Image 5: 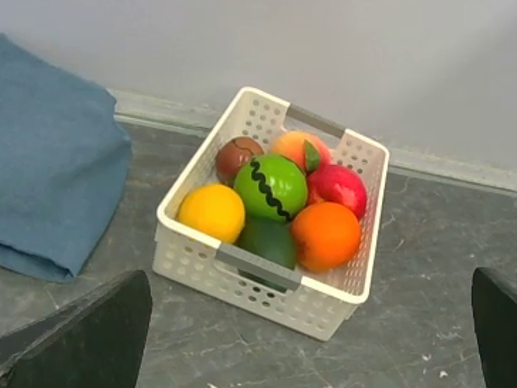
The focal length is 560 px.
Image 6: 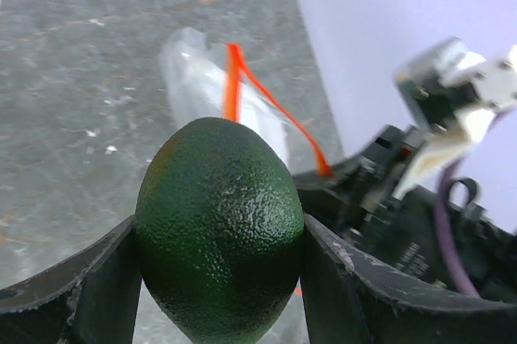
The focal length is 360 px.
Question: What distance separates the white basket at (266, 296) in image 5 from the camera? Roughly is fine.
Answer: Roughly 0.53 m.

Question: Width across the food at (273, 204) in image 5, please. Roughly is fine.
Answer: Looks like 0.07 m.

